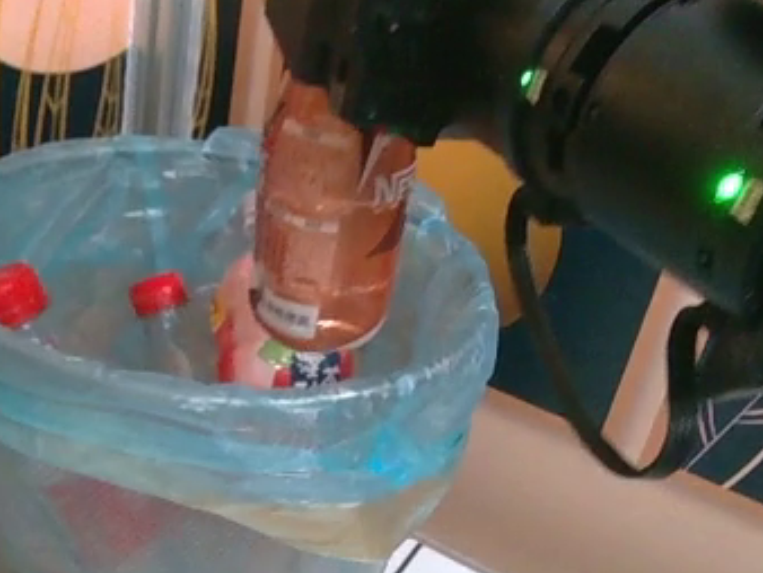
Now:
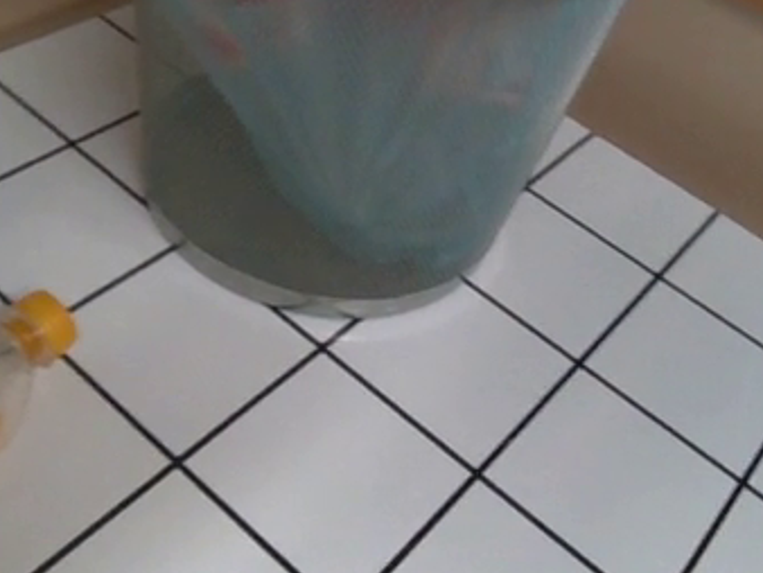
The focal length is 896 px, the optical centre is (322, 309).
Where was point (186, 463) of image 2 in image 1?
out of view
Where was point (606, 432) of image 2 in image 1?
out of view
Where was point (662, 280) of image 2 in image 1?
out of view
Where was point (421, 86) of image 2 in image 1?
out of view
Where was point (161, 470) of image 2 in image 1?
out of view
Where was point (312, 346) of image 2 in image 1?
out of view
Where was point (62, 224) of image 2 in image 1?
out of view
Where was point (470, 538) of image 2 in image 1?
out of view
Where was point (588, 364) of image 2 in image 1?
out of view
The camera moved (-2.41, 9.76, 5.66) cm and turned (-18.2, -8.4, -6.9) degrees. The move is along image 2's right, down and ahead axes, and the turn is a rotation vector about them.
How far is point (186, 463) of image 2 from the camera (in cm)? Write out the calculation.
In image 1: out of view, so can't triangulate
Estimated depth ≈ 40.2 cm
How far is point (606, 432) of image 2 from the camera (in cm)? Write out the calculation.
In image 1: out of view, so can't triangulate
Estimated depth ≈ 45.6 cm
